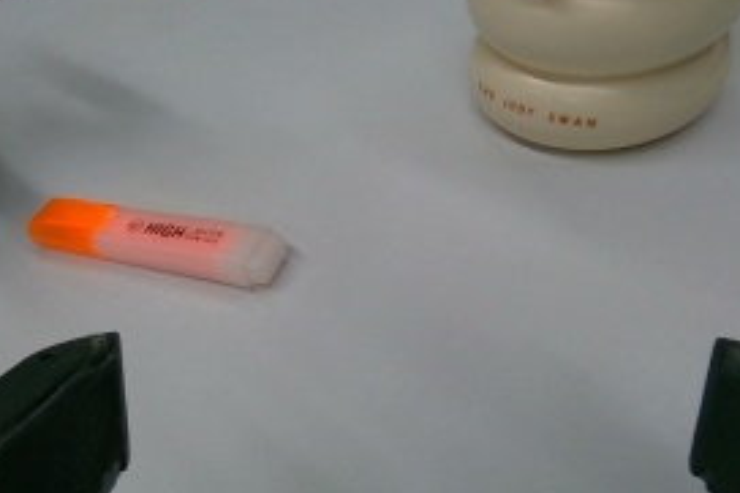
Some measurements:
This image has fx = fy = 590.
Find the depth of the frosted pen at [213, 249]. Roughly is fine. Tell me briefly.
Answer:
The range from the camera to the frosted pen at [213, 249] is 22 centimeters.
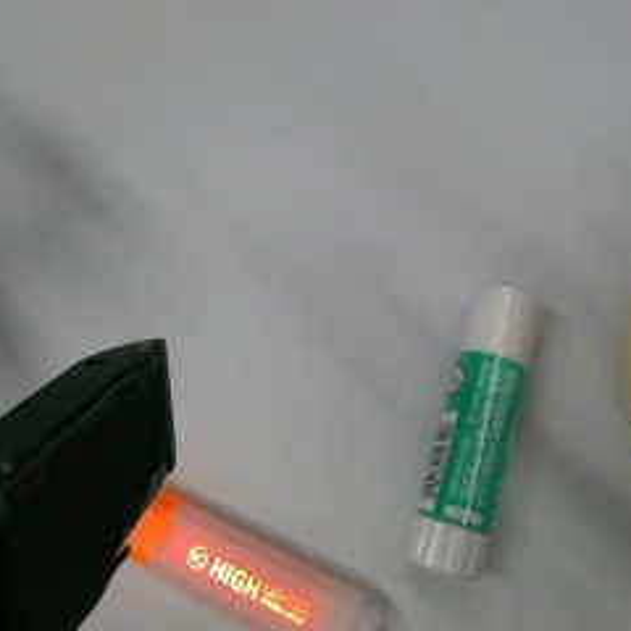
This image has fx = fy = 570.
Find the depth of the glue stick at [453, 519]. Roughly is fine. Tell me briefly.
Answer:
The range from the camera to the glue stick at [453, 519] is 17 centimeters.
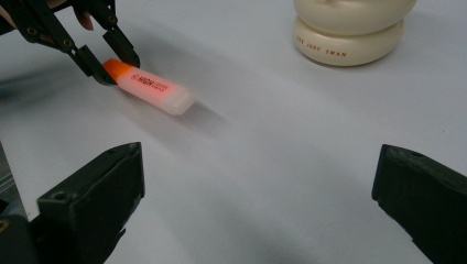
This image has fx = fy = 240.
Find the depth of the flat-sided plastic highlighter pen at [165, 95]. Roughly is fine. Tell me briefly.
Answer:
The range from the camera to the flat-sided plastic highlighter pen at [165, 95] is 19 centimeters.
